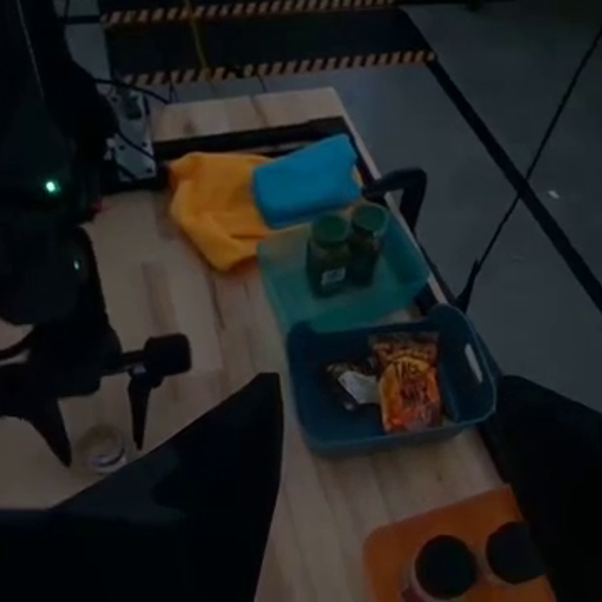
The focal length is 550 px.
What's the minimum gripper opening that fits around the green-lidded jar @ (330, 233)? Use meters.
0.049 m
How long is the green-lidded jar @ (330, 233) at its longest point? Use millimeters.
98 mm
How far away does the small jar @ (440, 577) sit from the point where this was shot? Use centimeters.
41.7 cm
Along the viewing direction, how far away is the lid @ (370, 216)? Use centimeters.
64.4 cm
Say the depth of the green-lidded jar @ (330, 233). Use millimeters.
636 mm
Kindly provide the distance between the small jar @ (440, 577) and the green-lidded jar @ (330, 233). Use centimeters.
37.7 cm
